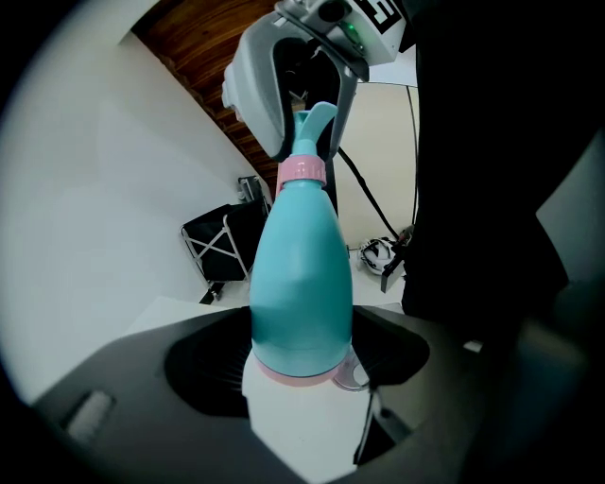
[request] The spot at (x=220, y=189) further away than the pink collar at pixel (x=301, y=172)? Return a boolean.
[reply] True
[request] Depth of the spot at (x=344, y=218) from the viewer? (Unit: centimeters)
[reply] 150
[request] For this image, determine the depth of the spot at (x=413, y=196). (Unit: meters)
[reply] 1.23
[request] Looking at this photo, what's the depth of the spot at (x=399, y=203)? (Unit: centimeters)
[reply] 130
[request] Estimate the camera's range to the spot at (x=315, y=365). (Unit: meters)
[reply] 0.06
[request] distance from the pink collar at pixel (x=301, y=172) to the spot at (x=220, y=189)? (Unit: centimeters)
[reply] 191
